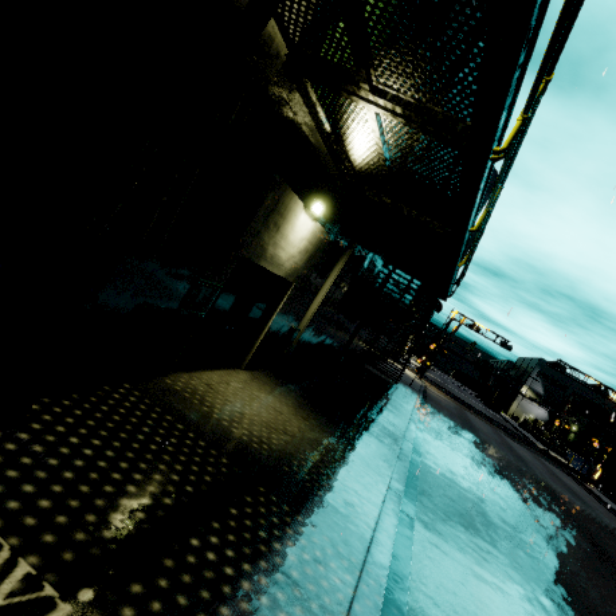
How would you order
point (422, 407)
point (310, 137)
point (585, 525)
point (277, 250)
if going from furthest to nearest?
point (422, 407) → point (585, 525) → point (277, 250) → point (310, 137)

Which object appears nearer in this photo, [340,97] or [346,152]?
[340,97]

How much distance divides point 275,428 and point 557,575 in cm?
784

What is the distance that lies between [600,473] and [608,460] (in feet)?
5.86

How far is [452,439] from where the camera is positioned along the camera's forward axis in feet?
66.3

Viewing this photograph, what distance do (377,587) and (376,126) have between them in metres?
5.65

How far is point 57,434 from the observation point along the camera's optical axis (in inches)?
181

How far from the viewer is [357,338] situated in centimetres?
2069

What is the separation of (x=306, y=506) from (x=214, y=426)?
1848 millimetres

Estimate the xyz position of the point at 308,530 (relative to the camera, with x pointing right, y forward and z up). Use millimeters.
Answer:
(33, 5371, -2720)

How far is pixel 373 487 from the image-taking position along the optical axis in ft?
25.9

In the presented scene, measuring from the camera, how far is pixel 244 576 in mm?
4083

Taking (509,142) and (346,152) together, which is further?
(346,152)

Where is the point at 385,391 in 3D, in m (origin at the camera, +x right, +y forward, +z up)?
(3.91, 20.89, -4.05)

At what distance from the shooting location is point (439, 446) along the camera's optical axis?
1675 centimetres

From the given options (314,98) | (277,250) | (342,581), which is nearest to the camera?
(342,581)

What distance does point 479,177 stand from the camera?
4751 millimetres

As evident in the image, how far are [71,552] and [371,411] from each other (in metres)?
11.7

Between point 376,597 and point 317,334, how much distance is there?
33.2 ft

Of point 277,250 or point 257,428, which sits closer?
point 257,428

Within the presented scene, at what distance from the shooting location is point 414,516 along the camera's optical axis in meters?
8.25

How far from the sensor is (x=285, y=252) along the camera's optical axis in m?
8.87

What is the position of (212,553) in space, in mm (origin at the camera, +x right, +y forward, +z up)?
(-853, 4145, -2266)
